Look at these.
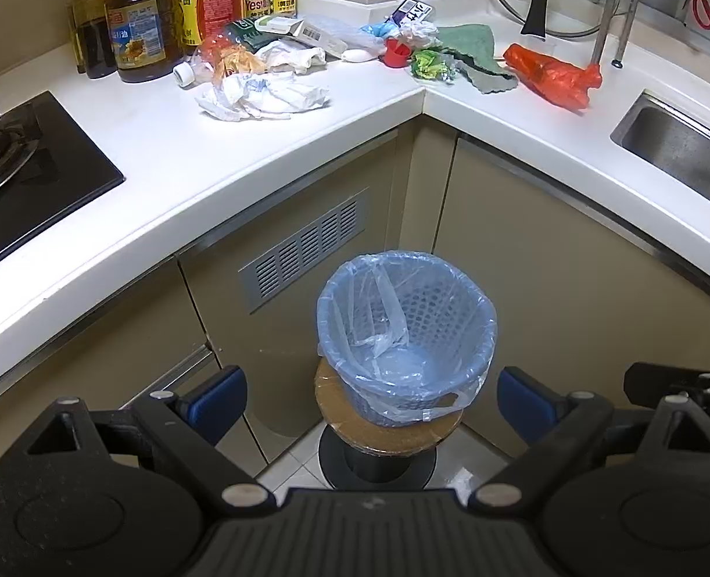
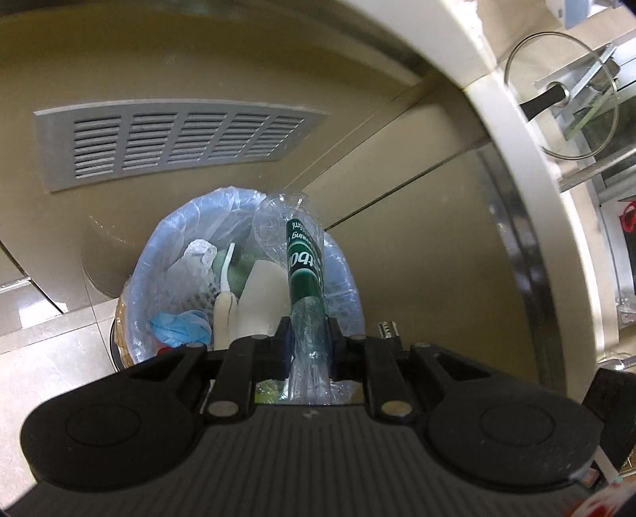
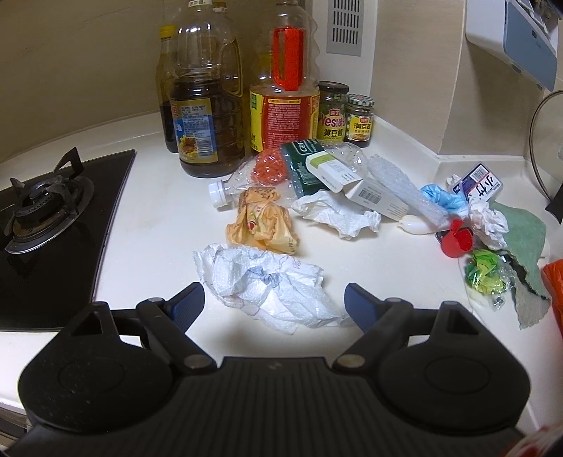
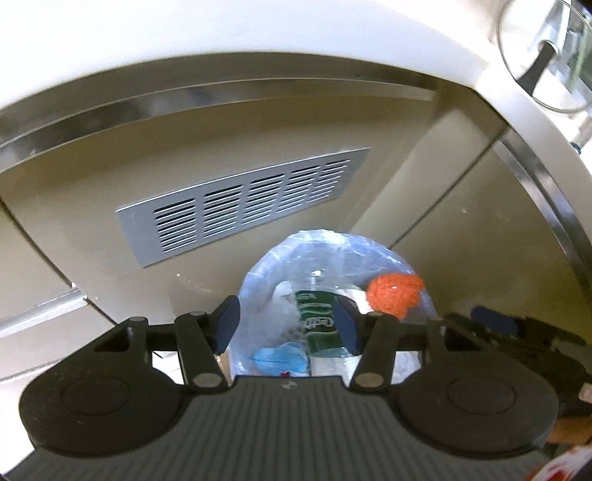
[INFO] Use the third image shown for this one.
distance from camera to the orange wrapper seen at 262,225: 9.8 in
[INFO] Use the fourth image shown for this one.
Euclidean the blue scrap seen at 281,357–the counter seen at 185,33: 10.0 in
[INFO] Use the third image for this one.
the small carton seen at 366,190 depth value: 10.0 in
